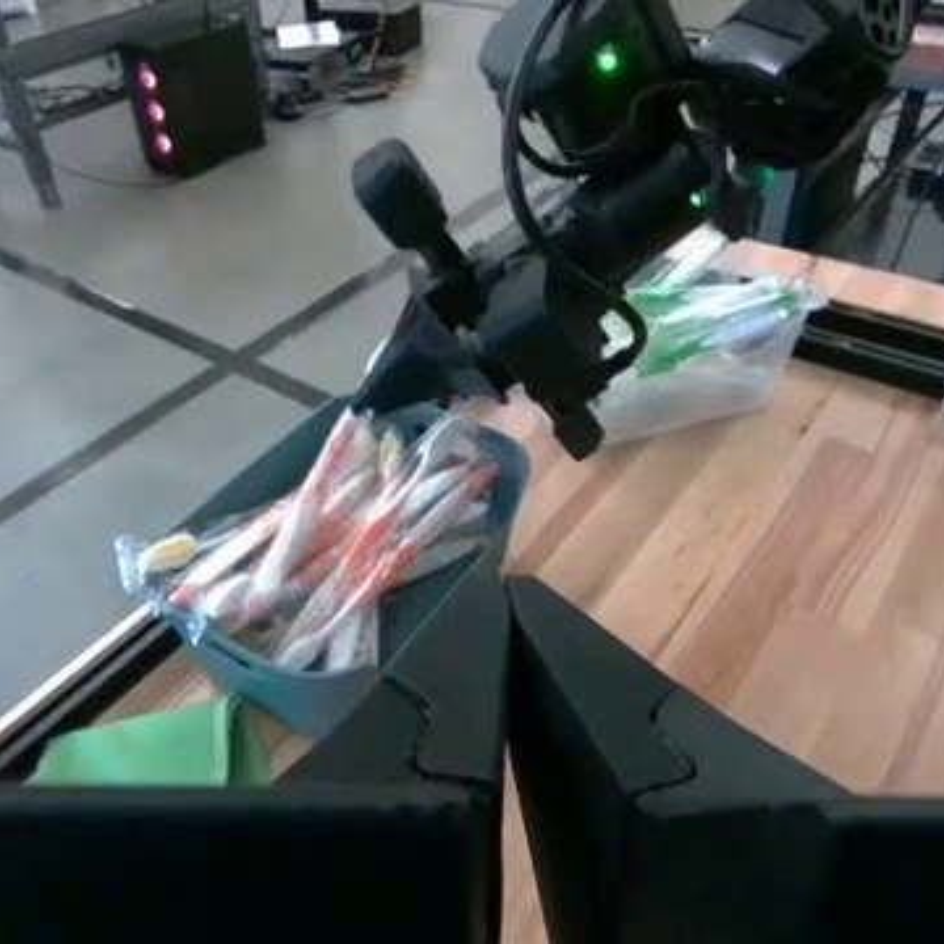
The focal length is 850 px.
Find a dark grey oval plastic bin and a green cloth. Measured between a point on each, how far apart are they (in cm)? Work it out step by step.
Dark grey oval plastic bin: pixel (308, 698), depth ≈ 42.0 cm
Green cloth: pixel (192, 746), depth ≈ 44.0 cm
Difference in the image plane ≈ 6.9 cm
Depth difference = 44.0 - 42.0 = 2.0 cm
Total distance = √(difference in the image plane² + depth difference²) = √(6.9² + 2.0²) = 7.2 cm
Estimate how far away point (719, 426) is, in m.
0.65
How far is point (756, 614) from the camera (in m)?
0.51
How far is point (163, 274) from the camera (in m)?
2.98
